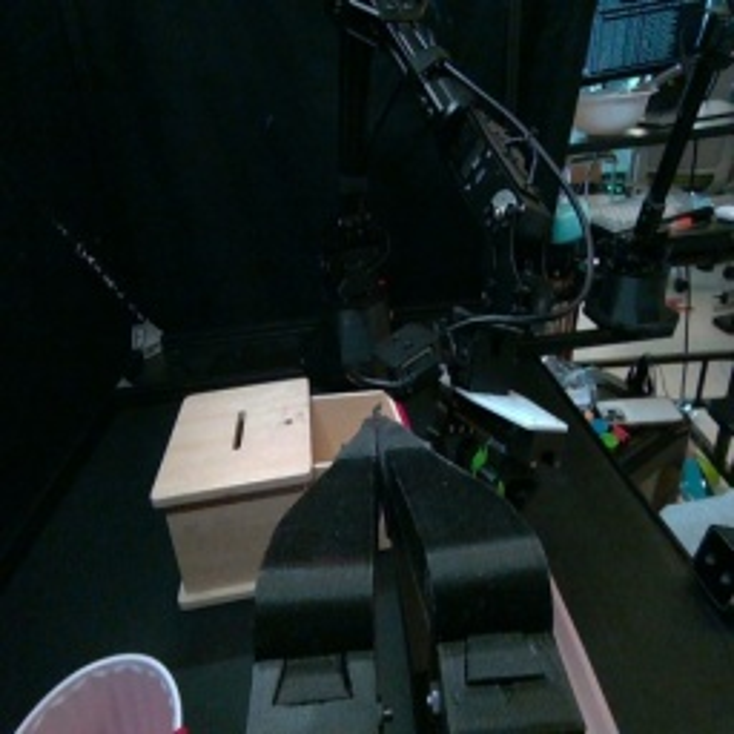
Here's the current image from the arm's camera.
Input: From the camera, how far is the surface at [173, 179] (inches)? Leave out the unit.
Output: 35.4
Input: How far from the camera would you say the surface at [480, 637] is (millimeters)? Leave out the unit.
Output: 72
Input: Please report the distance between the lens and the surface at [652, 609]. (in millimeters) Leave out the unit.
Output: 429
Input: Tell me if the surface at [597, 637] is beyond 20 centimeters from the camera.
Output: Yes.
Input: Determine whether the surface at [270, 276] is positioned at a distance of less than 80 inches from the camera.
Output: Yes.
